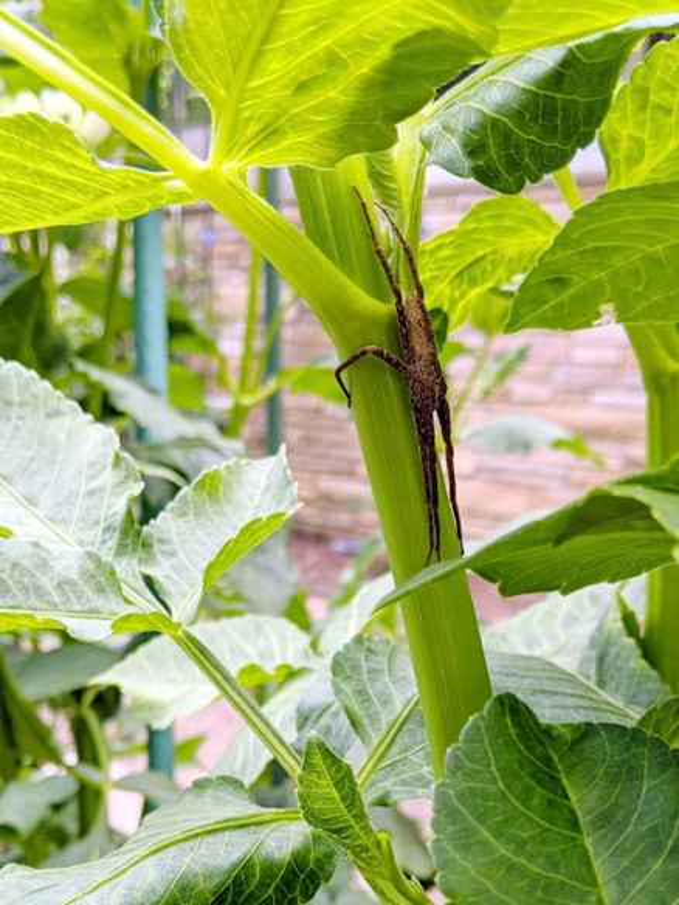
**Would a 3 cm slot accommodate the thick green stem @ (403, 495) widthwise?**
Yep.

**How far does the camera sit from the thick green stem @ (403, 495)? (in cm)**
Estimated at 24.4 cm.

